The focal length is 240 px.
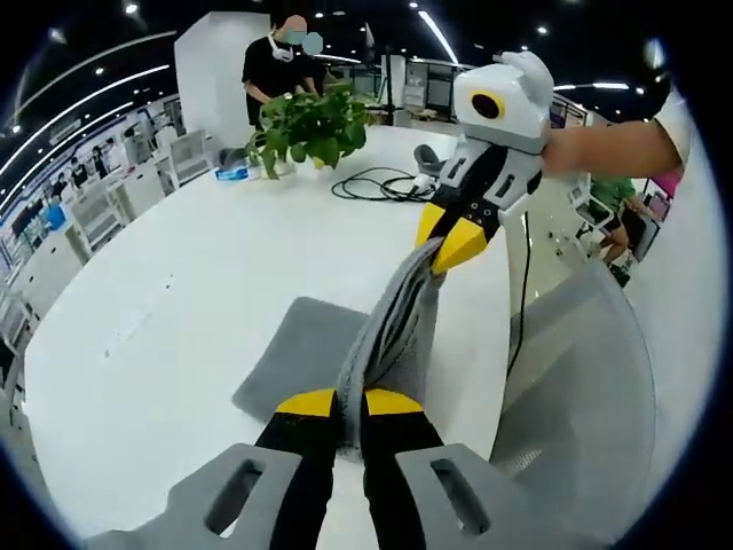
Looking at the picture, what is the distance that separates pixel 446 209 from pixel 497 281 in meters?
0.280

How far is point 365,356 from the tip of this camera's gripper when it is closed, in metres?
0.011

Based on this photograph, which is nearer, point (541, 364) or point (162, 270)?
point (541, 364)

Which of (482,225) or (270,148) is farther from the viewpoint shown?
(270,148)

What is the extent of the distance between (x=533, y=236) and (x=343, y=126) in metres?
2.376

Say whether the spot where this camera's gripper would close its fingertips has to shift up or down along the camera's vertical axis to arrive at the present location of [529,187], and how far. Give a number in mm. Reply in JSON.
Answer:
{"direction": "up", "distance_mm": 126}

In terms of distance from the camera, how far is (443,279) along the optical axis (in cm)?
19.9

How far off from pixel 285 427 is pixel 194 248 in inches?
21.69

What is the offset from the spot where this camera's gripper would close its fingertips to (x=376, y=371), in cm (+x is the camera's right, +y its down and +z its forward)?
(1.2, 0.2, 0.7)

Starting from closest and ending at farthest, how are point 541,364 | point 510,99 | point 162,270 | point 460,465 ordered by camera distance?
1. point 460,465
2. point 510,99
3. point 541,364
4. point 162,270

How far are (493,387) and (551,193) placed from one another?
4455 millimetres

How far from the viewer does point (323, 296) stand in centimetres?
36.9

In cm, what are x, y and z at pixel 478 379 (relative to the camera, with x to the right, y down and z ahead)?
(15.2, 12.8, 26.6)

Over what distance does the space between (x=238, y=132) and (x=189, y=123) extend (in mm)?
975

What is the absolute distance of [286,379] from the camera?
0.270m

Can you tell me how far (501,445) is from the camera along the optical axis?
20.5 cm

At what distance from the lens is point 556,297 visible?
277 millimetres

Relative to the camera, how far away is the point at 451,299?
363mm

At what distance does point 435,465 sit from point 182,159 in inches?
114.77

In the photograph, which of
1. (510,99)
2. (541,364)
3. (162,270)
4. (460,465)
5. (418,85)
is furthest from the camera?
(418,85)

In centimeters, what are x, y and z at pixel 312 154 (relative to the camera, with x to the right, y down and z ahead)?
(-12.7, -33.6, 58.5)

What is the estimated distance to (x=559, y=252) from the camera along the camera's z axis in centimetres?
185.2

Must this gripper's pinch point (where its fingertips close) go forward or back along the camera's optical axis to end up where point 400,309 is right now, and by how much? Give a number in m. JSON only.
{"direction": "forward", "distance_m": 0.027}

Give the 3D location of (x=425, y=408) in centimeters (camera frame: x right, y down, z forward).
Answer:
(7.6, 14.8, 24.5)

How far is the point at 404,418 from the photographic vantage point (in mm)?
78

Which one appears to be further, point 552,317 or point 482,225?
point 552,317

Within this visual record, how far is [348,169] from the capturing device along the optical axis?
2.526 ft
